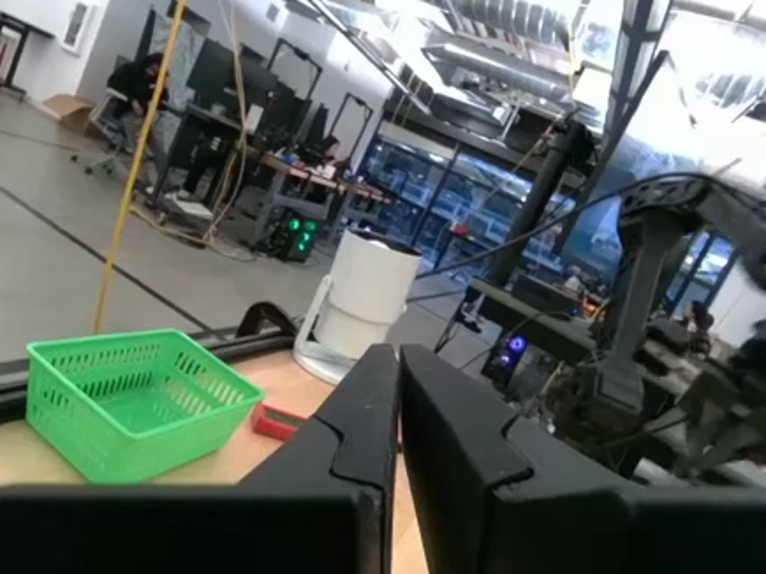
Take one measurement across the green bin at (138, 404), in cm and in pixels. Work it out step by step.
True size: about 16.7 cm
Edge pixels: (26, 416), (262, 397)
Apparent size = sqrt((262 - 26)^2 + (416 - 397)^2) = 237 px
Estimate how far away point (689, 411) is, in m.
0.46
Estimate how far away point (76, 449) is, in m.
0.37
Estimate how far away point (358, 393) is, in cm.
8.2
